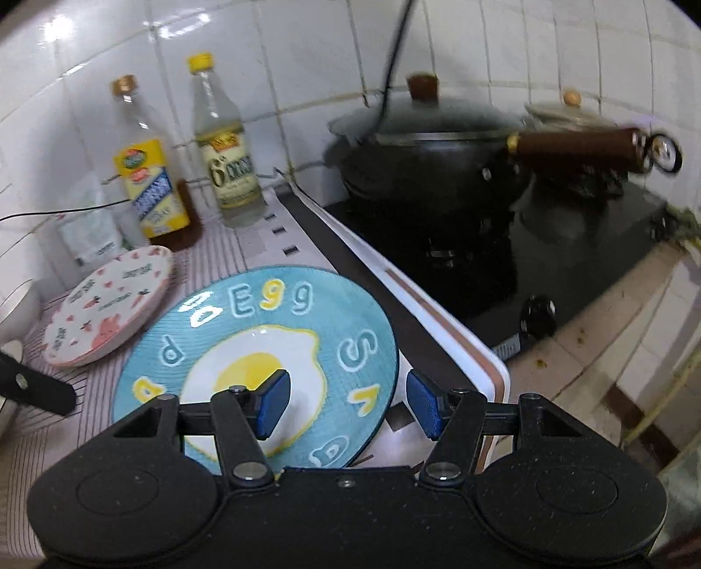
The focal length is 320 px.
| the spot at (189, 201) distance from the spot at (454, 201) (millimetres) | 346 |
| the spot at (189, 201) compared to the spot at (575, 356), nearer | spot at (575, 356) |
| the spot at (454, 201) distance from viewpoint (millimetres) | 310 |
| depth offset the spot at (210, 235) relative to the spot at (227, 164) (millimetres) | 58 |
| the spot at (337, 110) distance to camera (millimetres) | 469 |
